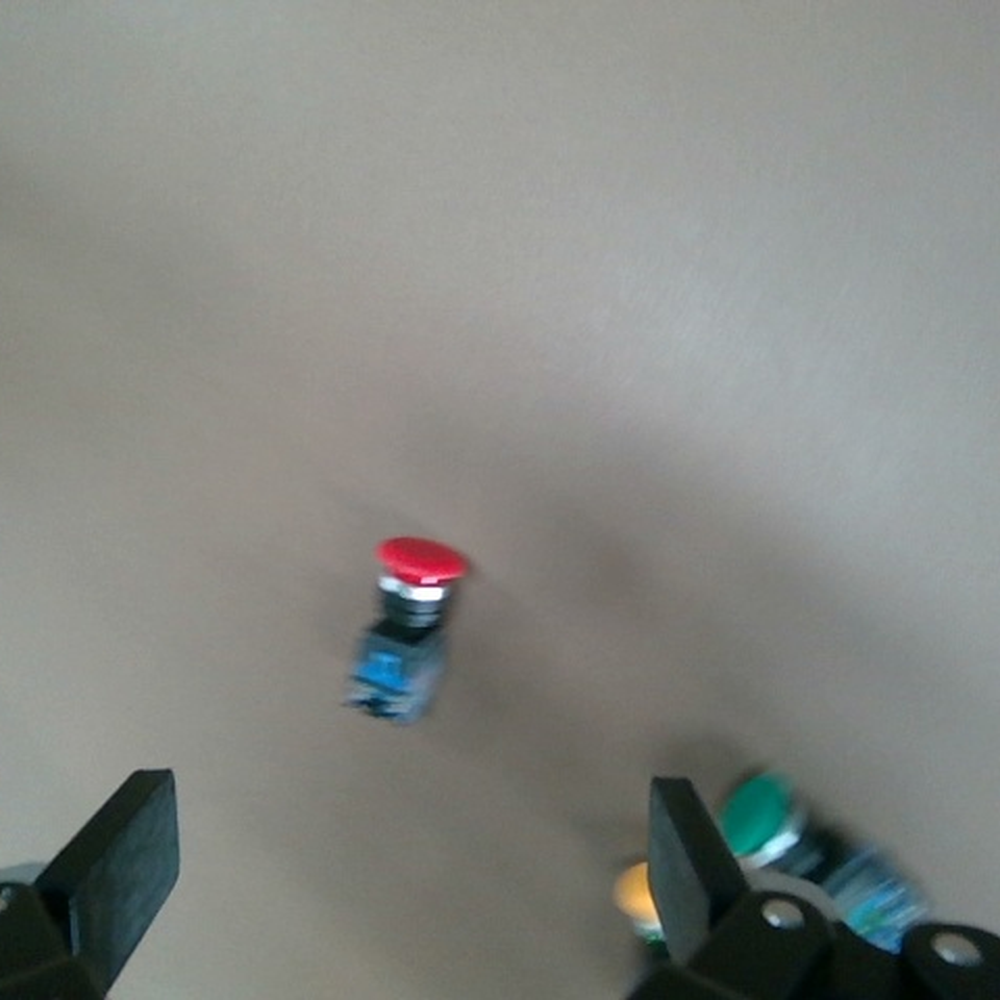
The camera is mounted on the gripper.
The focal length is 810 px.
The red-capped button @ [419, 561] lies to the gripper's left.
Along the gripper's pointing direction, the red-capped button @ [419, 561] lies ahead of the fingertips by 7.4 inches.
